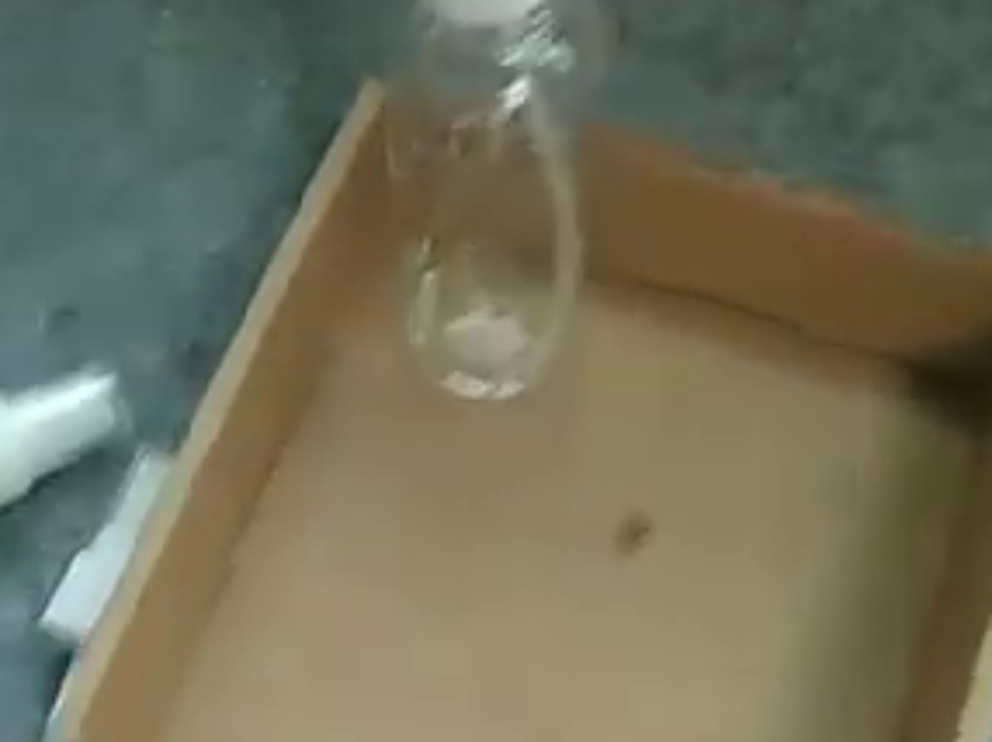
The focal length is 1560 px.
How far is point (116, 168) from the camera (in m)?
0.369
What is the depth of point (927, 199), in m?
0.345
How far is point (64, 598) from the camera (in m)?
0.312
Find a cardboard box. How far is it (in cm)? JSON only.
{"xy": [685, 608], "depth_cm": 31.6}
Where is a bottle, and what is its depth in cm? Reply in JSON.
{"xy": [504, 64], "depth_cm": 25.5}
